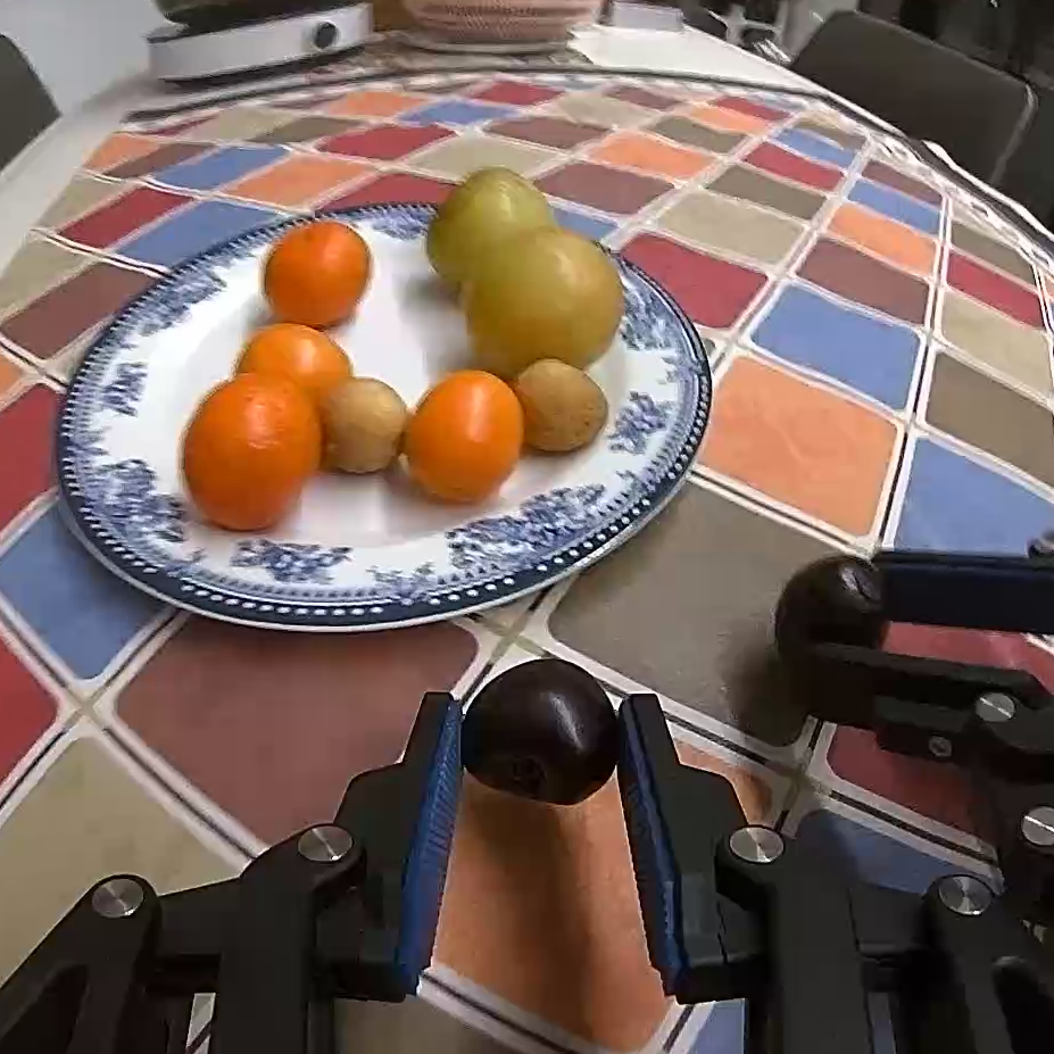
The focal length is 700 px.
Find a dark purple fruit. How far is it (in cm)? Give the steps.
Position in the image: (544, 731)
Edge pixels: (531, 798), (554, 660)
Apparent size = √((554 - 531)² + (798 - 660)²) = 140 px
Real size ≈ 2.5 cm
Depth = focal length · real size / apparent size = 700 · 2.5 / 140 = 12.5 cm
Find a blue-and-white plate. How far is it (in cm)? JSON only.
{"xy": [366, 552], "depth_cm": 16.6}
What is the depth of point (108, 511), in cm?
16.4
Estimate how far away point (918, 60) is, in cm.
58.6
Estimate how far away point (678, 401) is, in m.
0.21
